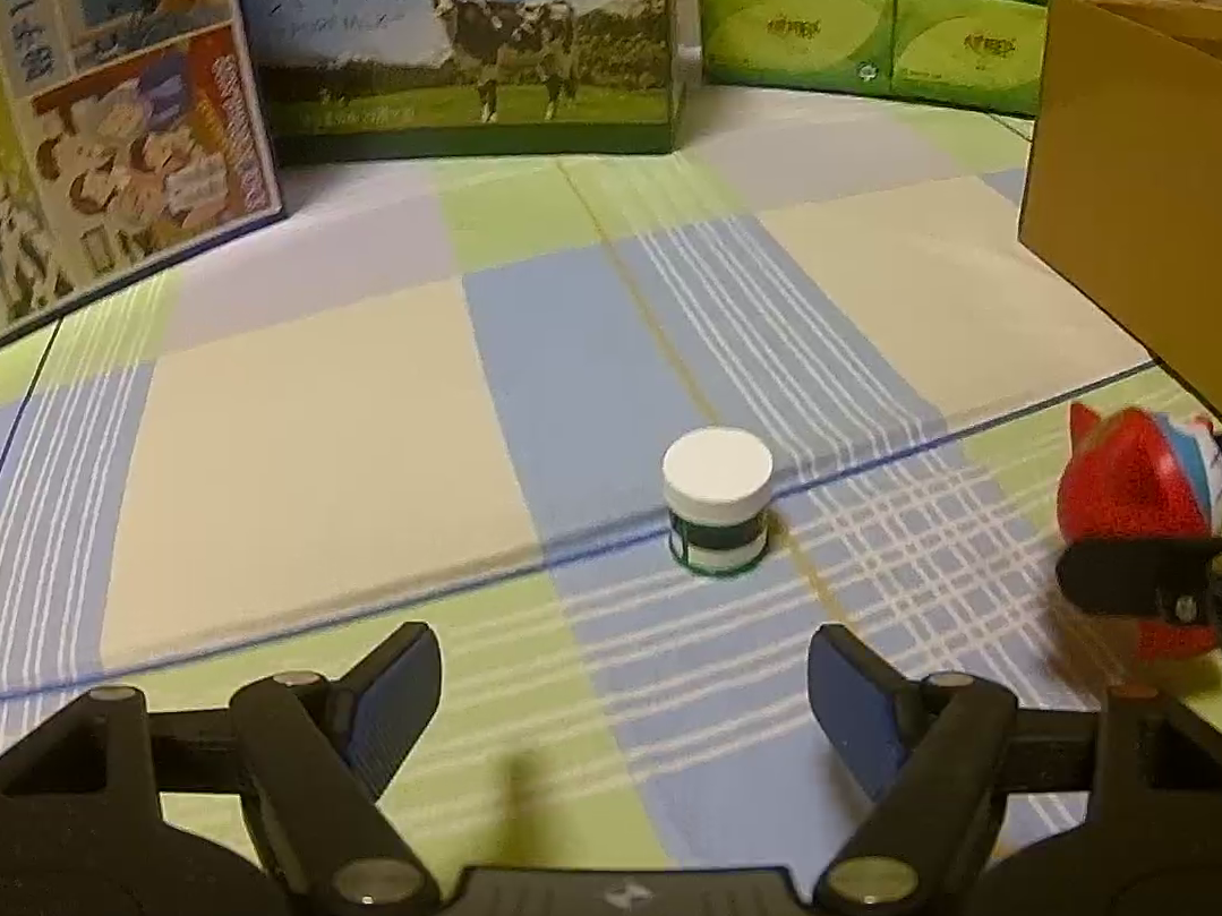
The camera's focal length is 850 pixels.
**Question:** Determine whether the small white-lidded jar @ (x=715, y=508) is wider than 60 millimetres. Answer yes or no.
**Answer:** no

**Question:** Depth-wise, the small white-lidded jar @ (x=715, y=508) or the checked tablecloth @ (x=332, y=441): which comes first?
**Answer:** small white-lidded jar

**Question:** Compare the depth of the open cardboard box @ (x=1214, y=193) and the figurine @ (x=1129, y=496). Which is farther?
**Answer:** open cardboard box

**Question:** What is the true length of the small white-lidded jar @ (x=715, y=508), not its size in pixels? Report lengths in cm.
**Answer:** 4.2

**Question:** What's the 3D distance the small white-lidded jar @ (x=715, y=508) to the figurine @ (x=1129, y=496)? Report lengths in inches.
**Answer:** 4.3

